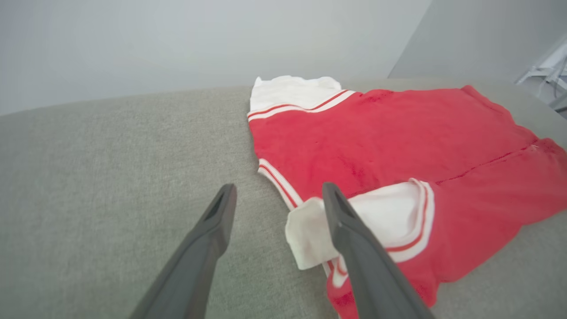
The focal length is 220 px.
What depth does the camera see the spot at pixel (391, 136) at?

28.5 centimetres

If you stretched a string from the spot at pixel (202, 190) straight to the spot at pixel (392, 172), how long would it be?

20.1 centimetres

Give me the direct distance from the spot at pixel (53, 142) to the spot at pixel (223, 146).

17.5 centimetres

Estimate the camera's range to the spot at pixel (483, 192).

23.5 centimetres

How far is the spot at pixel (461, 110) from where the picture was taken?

35.0 centimetres

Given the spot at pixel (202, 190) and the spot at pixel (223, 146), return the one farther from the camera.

the spot at pixel (223, 146)

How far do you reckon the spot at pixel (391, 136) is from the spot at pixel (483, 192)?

11.6 centimetres

